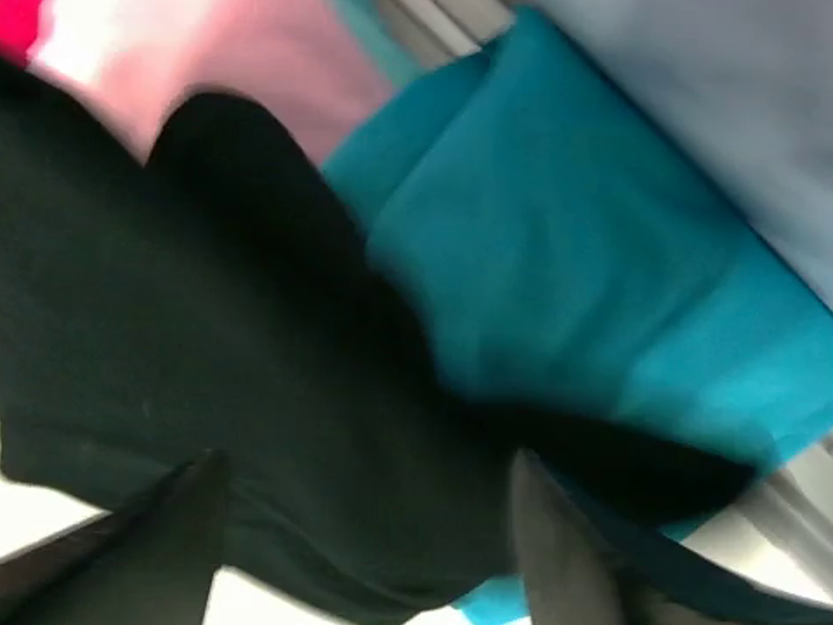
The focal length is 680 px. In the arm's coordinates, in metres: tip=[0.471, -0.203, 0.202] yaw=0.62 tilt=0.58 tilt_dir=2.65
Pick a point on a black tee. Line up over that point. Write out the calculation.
Black tee: at (207, 368)
Spot straight below the gripper: (473, 316)
Error right in the image ≈ -0.105 m
Error up in the image ≈ -0.023 m
Image right, in the arm's axes = (cos(yaw), sin(yaw)) = (cos(0.62), sin(0.62)) = (0.814, 0.581)
Image up, in the arm's axes = (-sin(yaw), cos(yaw)) = (-0.581, 0.814)
Move = error right · image right + error up · image up = -0.105 · (0.814, 0.581) + (-0.023) · (-0.581, 0.814) = (-0.072, -0.080) m
Target = tip + move = (0.471, -0.203) + (-0.072, -0.080) = (0.399, -0.283) m
Distance to move = √((-0.072)² + (-0.080)²) = 0.108 m
Lined up before the move (within 0.02 m)? 0.108 ≥ 0.02, so no
